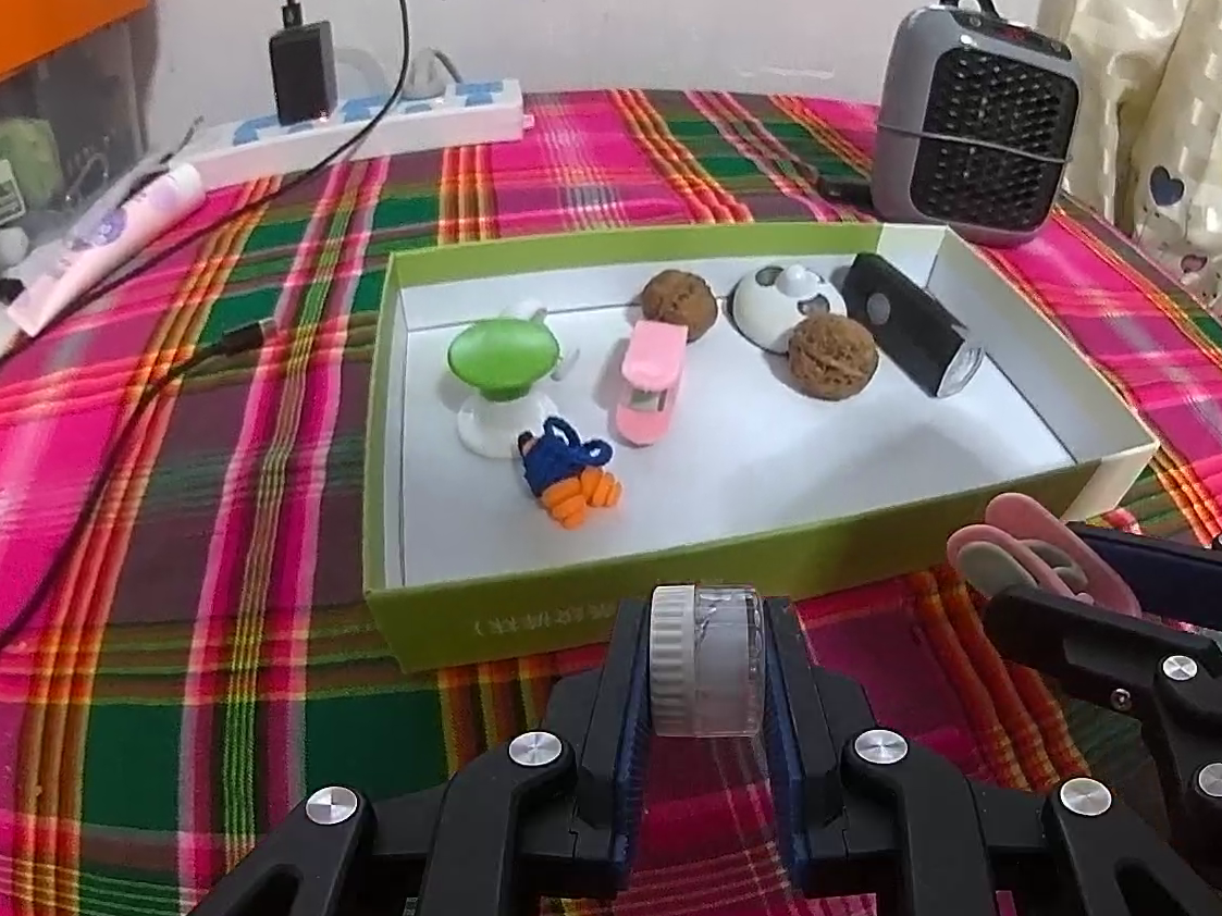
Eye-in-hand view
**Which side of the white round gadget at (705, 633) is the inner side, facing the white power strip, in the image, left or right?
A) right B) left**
B

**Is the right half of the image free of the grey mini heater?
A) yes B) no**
B

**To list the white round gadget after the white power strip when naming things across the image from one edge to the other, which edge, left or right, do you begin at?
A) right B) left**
B

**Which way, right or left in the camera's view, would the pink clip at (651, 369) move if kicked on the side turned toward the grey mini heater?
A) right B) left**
B

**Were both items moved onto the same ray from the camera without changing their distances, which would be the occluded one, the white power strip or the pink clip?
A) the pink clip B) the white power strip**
B

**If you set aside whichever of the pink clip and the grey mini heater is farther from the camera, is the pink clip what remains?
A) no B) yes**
B

